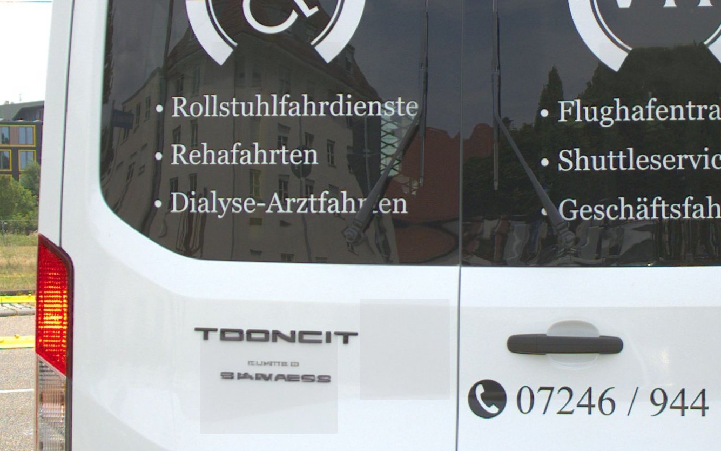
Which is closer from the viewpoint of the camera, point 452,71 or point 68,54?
point 452,71

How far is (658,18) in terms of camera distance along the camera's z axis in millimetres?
3845

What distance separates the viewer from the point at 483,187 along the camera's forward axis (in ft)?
12.4

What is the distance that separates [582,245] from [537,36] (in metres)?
0.45

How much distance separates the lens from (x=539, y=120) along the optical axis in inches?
150

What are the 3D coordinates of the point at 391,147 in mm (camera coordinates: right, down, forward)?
(68, -167, 3986)

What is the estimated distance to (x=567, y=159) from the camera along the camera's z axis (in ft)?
12.6

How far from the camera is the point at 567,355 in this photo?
3820 mm

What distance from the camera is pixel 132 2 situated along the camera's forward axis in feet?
13.5

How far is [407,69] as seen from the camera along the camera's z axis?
3.83 meters

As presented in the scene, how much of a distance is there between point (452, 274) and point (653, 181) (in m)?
0.46

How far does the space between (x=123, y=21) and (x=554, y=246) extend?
1.05m

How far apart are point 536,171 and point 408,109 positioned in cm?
31

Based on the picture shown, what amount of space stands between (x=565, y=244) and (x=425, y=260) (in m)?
0.30

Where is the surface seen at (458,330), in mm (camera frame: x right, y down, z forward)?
(195, 207, 3684)

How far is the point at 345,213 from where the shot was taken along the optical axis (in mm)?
4067

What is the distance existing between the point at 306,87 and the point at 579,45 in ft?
1.91

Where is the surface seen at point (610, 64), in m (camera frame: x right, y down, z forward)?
(0.52, -0.33, 3.83)

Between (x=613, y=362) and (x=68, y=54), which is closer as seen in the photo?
(x=613, y=362)

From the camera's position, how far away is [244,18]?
3.86 m

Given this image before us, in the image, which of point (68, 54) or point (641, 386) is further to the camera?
point (68, 54)
